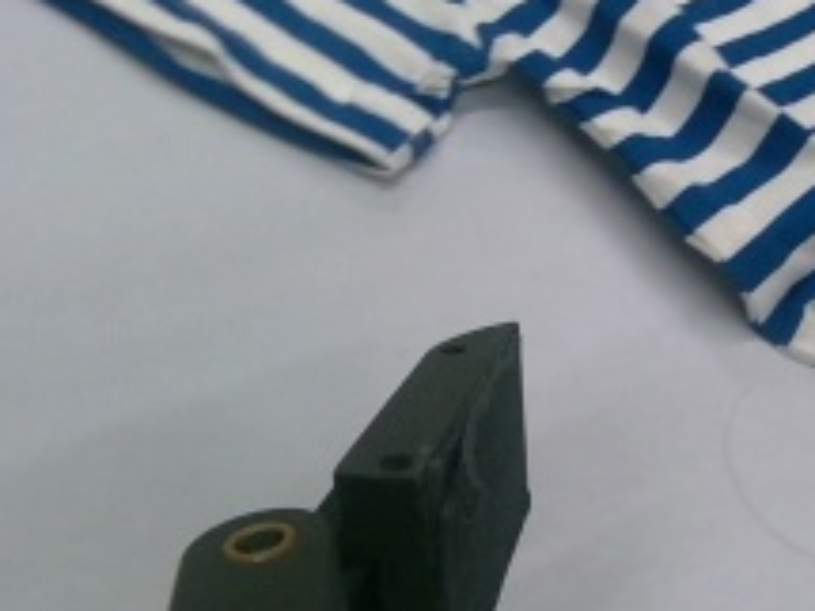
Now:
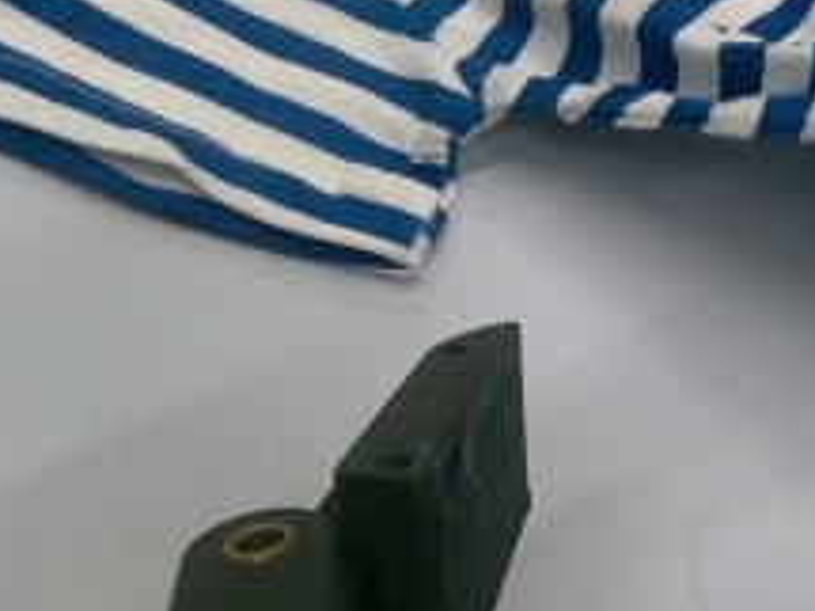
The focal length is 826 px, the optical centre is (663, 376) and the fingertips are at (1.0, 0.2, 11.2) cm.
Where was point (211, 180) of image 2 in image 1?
[240, 71]
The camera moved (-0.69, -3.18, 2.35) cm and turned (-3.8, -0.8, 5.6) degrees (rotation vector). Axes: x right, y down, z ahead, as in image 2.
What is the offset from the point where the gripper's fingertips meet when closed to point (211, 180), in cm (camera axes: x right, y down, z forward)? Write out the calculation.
In image 1: (240, 71)
Lens distortion: small
With the camera's turn undone = (240, 71) rotated by (3.8, 0.8, -5.6) degrees = (213, 53)
Parallax in y = 53 - 180 = -127 px
Pixels from centre = 53 - 376 = -323 px
Depth = (focal length × move down - pixels from centre × move ahead) / parallax = (826 × (-3.18) - (-323) × 2.35) / (-127) = (-2626.68 - (-759.05)) / (-127) = -1867.63 / (-127) = 14.7 cm
Right of the camera = (x - centre x) × depth / focal length = (211 - 663) × 14.7 / 826 = -8.0 cm
Down from the camera = (y - centre y) × depth / focal length = (180 - 376) × 14.7 / 826 = -3.5 cm
Offset = (right, down, depth) - fingertips = (-8.0, -3.5, 14.7) - (1.0, 0.2, 11.2) = (-9.0, -3.7, 3.5) cm
Is that point where the fingertips would close? no
